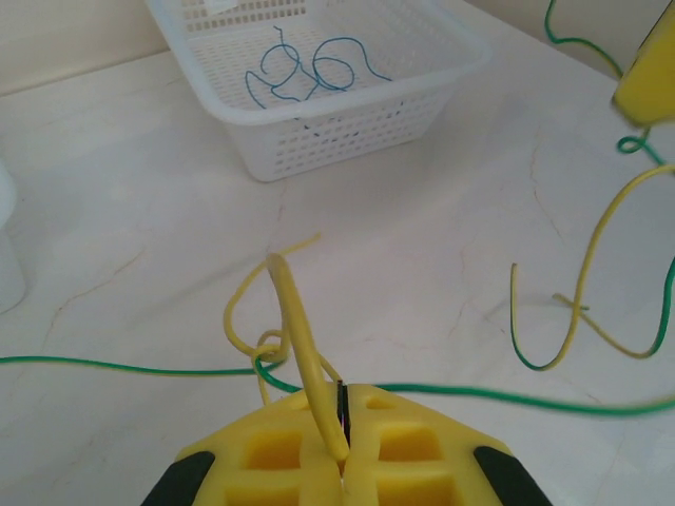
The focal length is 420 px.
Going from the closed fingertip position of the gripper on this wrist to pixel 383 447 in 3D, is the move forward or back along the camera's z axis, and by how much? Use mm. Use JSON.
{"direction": "back", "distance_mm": 22}

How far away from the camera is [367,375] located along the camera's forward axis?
0.954 ft

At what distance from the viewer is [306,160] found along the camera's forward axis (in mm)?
379

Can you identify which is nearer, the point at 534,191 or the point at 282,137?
the point at 282,137

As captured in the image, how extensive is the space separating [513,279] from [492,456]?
31.5cm

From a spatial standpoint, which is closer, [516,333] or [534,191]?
[516,333]

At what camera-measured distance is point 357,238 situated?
36.3 centimetres

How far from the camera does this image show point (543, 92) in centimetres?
53.2

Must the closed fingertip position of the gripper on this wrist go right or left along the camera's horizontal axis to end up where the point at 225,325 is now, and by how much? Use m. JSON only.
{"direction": "left", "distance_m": 0.084}

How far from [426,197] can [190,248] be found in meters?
0.221

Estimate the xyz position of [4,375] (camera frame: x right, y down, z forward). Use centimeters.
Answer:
(-22.0, 8.1, 27.0)

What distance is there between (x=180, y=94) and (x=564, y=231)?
0.430 metres

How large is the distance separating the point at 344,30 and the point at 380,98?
275 mm

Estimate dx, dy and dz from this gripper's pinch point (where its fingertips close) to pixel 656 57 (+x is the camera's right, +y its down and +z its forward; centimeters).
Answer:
(9.8, -9.6, 3.5)

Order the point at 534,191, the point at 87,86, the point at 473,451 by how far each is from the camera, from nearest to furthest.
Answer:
the point at 473,451 < the point at 534,191 < the point at 87,86

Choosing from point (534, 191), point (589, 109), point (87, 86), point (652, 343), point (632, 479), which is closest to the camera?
point (632, 479)

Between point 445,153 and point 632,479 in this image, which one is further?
point 445,153

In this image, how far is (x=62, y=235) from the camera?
1.115 feet

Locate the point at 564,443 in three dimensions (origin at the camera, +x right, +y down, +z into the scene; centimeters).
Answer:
(15.1, 12.7, 27.3)

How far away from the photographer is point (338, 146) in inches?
14.95

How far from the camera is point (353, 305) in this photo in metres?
0.323

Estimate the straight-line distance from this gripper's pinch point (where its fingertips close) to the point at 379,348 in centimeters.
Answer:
21.5

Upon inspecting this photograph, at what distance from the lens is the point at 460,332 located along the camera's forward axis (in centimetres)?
31.7

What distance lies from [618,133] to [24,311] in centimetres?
62.3

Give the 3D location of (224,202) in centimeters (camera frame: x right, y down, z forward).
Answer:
(-10.3, -4.5, 37.5)

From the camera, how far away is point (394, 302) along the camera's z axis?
1.077ft

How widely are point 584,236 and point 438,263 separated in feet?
0.496
